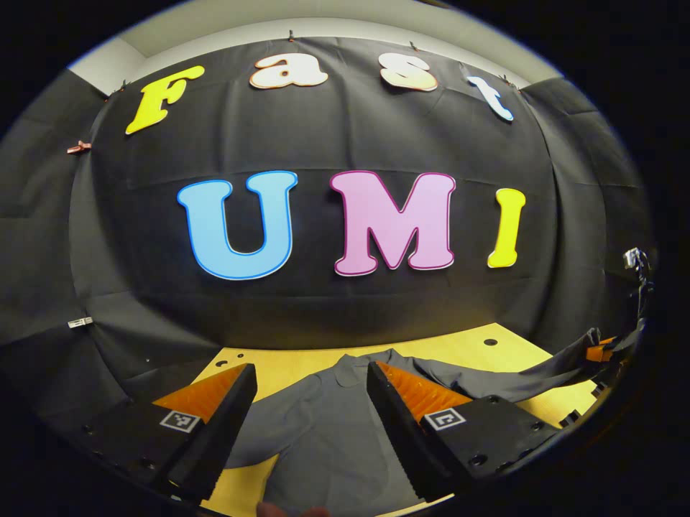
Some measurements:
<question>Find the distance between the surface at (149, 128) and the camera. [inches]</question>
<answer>16.2 inches</answer>
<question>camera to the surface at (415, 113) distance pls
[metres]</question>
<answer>0.550 metres</answer>
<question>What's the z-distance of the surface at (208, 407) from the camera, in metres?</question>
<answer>0.070 metres</answer>
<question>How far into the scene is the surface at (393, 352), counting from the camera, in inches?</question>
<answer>26.8 inches</answer>
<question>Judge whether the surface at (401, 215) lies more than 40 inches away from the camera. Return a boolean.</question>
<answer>false</answer>
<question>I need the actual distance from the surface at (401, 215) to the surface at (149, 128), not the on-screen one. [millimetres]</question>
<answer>849 millimetres</answer>
